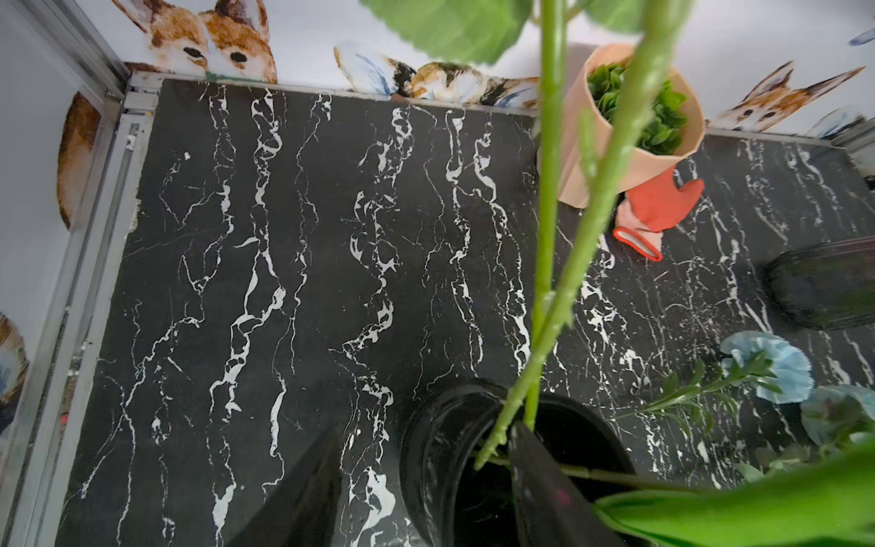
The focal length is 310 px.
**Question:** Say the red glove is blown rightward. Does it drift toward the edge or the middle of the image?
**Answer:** the edge

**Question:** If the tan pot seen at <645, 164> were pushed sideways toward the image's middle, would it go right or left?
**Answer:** left

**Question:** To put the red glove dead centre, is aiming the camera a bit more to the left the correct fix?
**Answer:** no

